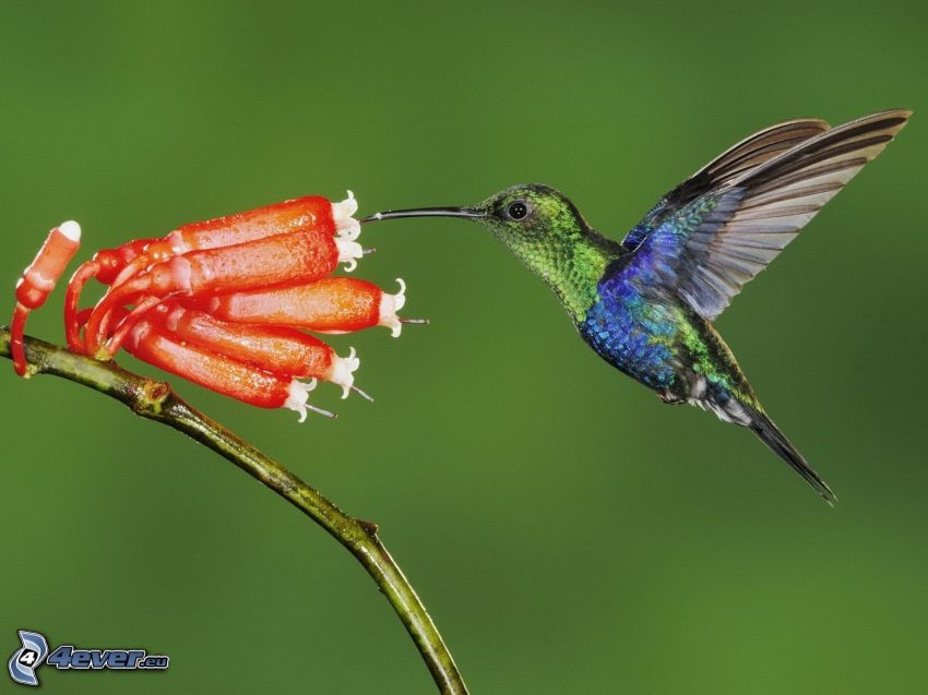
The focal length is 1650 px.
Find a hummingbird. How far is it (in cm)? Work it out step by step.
Pixel: (685, 258)
Opposite edges: (366, 218), (907, 118)
Span in the image = √((907 − 366)² + (218 − 118)²) = 550 px
Real span ≈ 9.5 cm
Depth = focal length × real span / span in the image = 1650 × 9.5 / 550 = 28.5 cm
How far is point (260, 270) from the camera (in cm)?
26.1
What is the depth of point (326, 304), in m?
0.267
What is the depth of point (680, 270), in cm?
29.2
